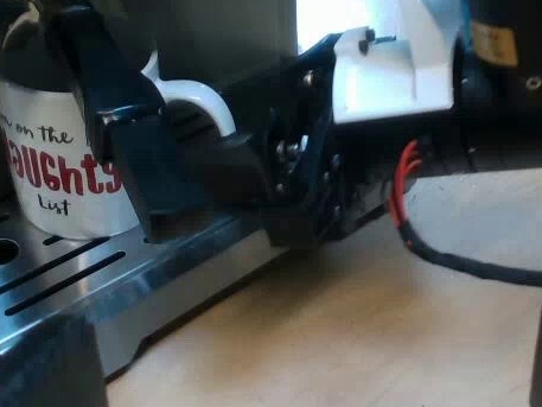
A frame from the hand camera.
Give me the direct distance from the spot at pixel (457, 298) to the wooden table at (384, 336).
Around 0.059 m.
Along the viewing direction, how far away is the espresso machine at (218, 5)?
Around 0.471 m.
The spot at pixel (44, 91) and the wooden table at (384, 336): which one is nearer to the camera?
The spot at pixel (44, 91).
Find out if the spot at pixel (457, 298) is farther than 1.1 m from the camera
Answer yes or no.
No.
